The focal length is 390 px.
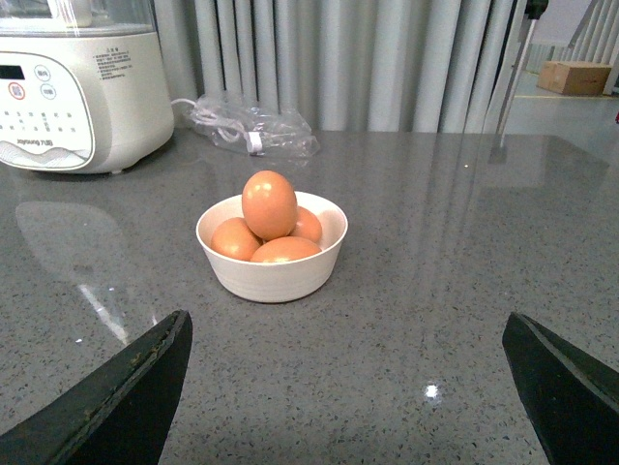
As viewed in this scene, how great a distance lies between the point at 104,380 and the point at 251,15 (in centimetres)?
67.0

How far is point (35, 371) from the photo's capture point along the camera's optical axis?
237 millimetres

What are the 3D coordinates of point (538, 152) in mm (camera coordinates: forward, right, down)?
(601, 359, -133)

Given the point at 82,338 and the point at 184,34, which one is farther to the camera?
the point at 184,34

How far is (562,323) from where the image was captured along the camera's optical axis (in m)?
0.278

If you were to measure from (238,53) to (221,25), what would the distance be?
0.159 ft

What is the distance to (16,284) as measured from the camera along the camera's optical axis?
0.311m

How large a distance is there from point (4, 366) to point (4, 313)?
5.9cm

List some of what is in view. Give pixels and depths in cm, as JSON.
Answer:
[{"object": "egg", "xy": [269, 203], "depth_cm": 28.1}, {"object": "crumpled plastic bag", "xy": [251, 126], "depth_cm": 59.5}]

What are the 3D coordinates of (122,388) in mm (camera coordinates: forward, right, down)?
(70, -34, 28)

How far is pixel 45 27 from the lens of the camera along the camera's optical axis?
0.418 metres

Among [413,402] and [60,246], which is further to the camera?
[60,246]

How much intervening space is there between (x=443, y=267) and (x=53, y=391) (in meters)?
0.297

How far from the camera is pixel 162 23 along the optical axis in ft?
2.034

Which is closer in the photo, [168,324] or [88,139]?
[168,324]

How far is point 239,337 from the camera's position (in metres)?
0.263

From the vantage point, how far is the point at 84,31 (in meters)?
0.417

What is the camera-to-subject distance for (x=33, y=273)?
0.324 metres
